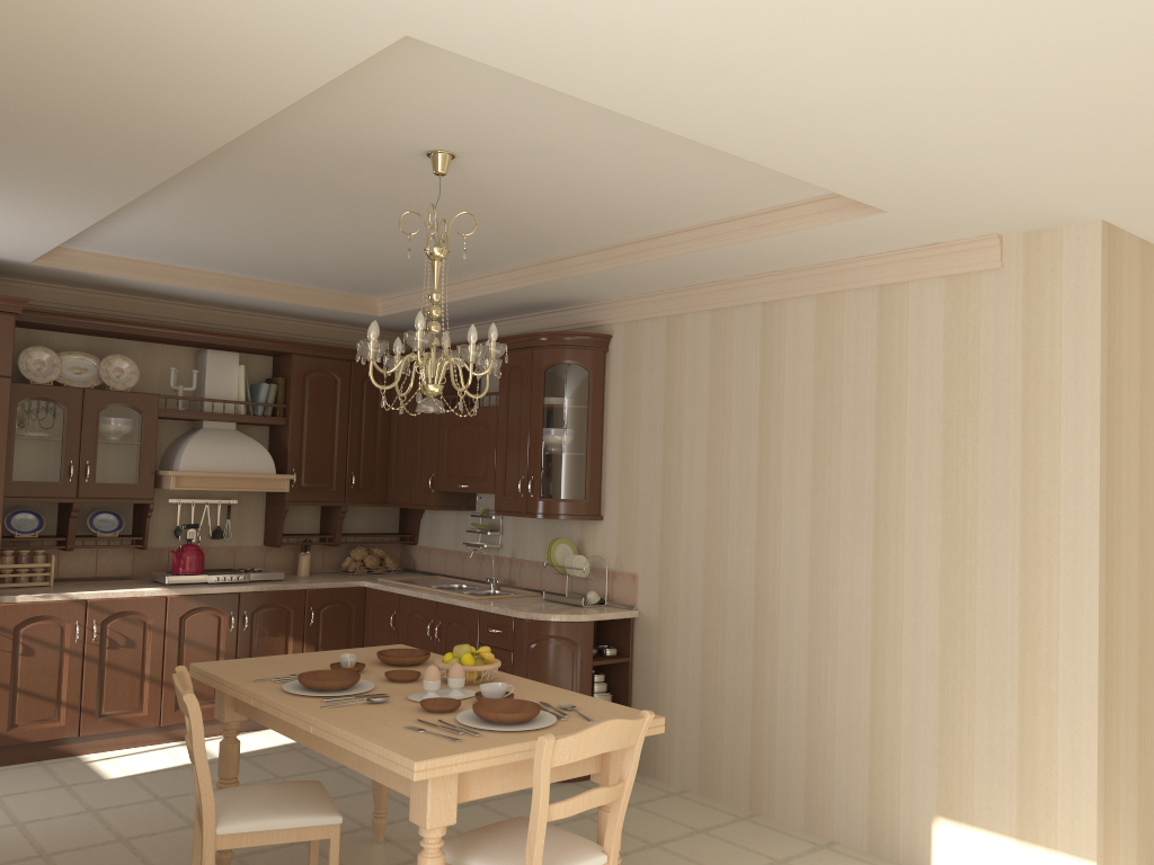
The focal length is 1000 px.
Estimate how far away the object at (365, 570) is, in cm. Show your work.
Opposite edges: (350, 569), (393, 572)
Actual size ≈ 28.9 cm
Size in pixels = √((393 − 350)² + (572 − 569)²) = 43 px
Distance = focal length × actual size ÷ size in pixels = 1000 × 28.9 ÷ 43 = 672.1 cm
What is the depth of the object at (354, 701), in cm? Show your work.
Opposite edges: (322, 705), (388, 699)
Actual size ≈ 20.7 cm
Size in pixels = √((388 − 322)² + (705 − 699)²) = 66 px
Distance = focal length × actual size ÷ size in pixels = 1000 × 20.7 ÷ 66 = 313.6 cm
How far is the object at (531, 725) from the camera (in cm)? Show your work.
Opposite edges: (456, 719), (555, 722)
Actual size ≈ 29.4 cm
Size in pixels = √((555 − 456)² + (722 − 719)²) = 99 px
Distance = focal length × actual size ÷ size in pixels = 1000 × 29.4 ÷ 99 = 297.0 cm
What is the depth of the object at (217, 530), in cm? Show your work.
Opposite edges: (218, 502), (218, 539)
Actual size ≈ 23.1 cm
Size in pixels = 539 − 502 = 37 px
Distance = focal length × actual size ÷ size in pixels = 1000 × 23.1 ÷ 37 = 624.3 cm
